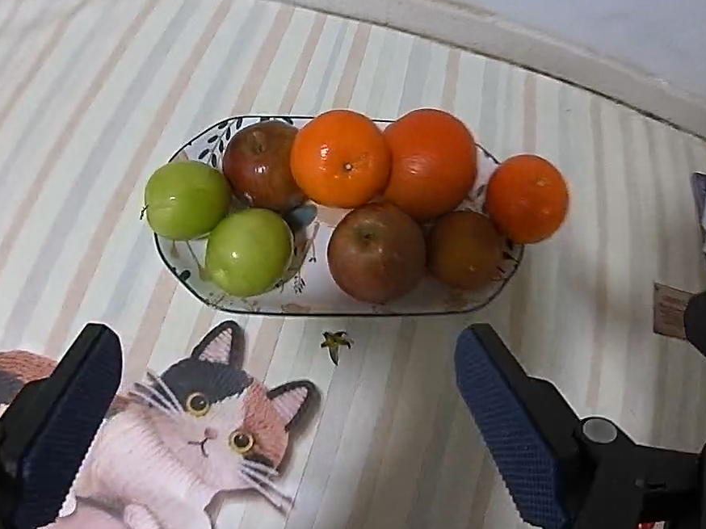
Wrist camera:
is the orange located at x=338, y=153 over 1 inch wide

Yes

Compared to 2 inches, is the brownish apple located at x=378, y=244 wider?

Yes

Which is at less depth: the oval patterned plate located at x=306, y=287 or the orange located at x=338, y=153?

The orange

